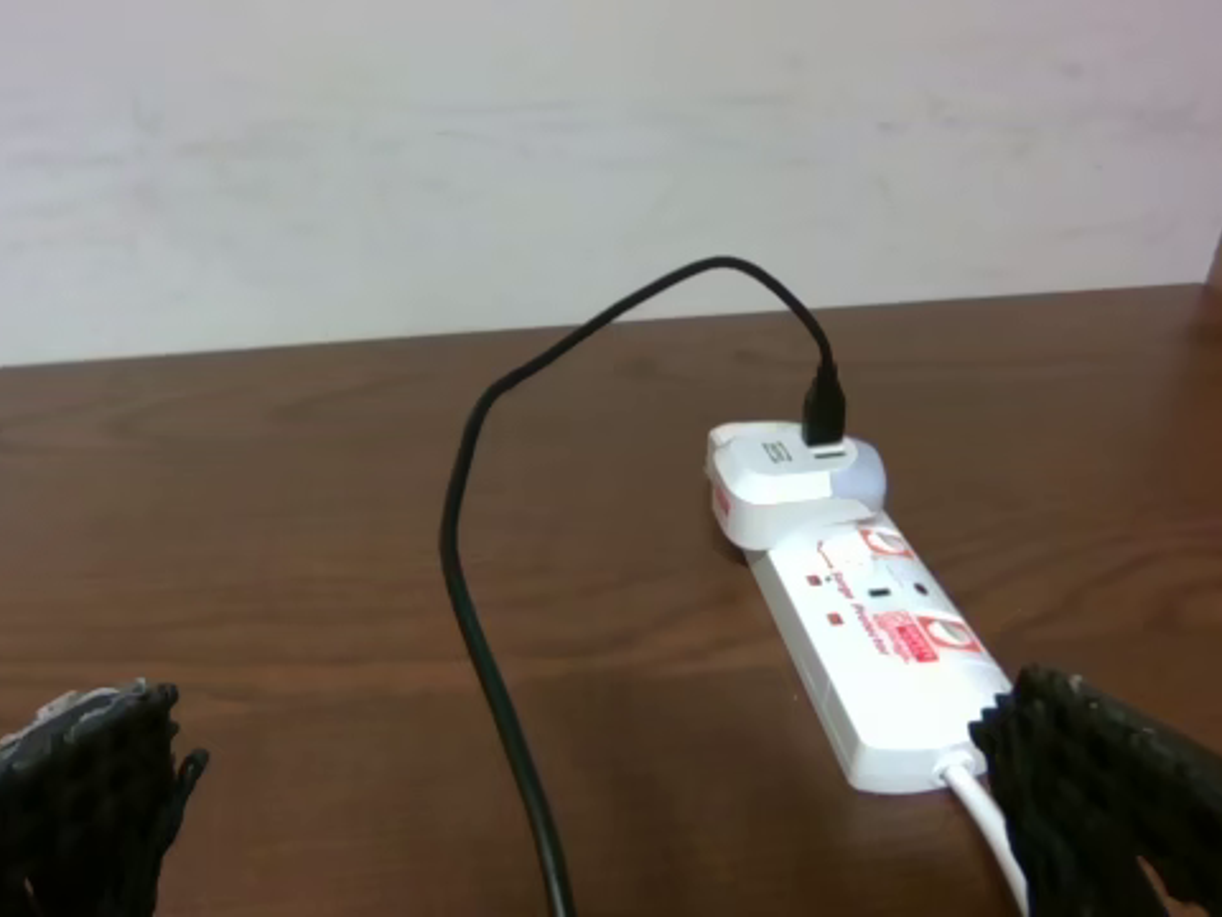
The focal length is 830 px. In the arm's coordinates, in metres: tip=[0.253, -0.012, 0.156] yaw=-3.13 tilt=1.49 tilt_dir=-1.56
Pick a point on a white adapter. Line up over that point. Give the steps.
White adapter: at (780, 480)
Going straight down, the gripper lands: below the picture
Error right in the picture ≈ 0.083 m
Error up in the picture ≈ 0.230 m
Picture right, in the arm's axes = (cos(yaw), sin(yaw)) = (cos(-3.13), sin(-3.13)) = (-1.000, -0.012)
Picture up, in the arm's axes = (-sin(yaw), cos(yaw)) = (0.012, -1.000)
Move = error right * picture right + error up * picture up = 0.083 * (-1.000, -0.012) + 0.230 * (0.012, -1.000) = (-0.080, -0.231) m
Target = tip + move = (0.253, -0.012) + (-0.080, -0.231) = (0.173, -0.243) m
Distance to move = sqrt((-0.080)^2 + (-0.231)^2) = 0.244 m
Lined up already (within 0.02 m)? 0.244 >= 0.02, so no
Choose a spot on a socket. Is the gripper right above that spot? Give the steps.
Socket: at (879, 638)
Going straight down, the gripper lands: below the picture
Error right in the picture ≈ 0.106 m
Error up in the picture ≈ 0.164 m
Picture right, in the arm's axes = (cos(yaw), sin(yaw)) = (cos(-3.13), sin(-3.13)) = (-1.000, -0.012)
Picture up, in the arm's axes = (-sin(yaw), cos(yaw)) = (0.012, -1.000)
Move = error right * picture right + error up * picture up = 0.106 * (-1.000, -0.012) + 0.164 * (0.012, -1.000) = (-0.104, -0.165) m
Target = tip + move = (0.253, -0.012) + (-0.104, -0.165) = (0.149, -0.177) m
Distance to move = sqrt((-0.104)^2 + (-0.165)^2) = 0.195 m
Lined up (within 0.02 m)? 0.195 >= 0.02, so no
